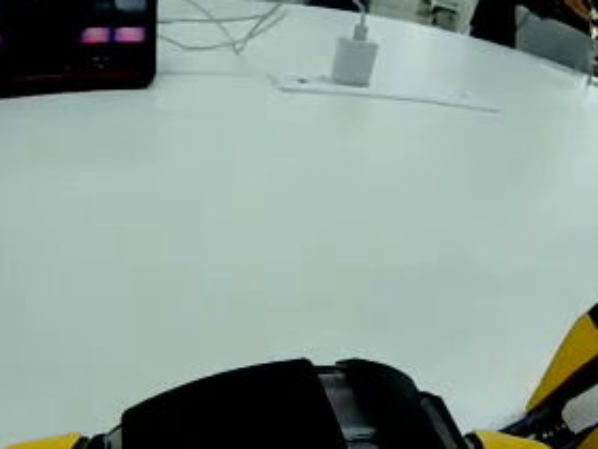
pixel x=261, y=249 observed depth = 24.0 cm
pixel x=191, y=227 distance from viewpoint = 24.3 cm
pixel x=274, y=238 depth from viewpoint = 25.0 cm
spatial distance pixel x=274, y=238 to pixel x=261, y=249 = 1.3 cm
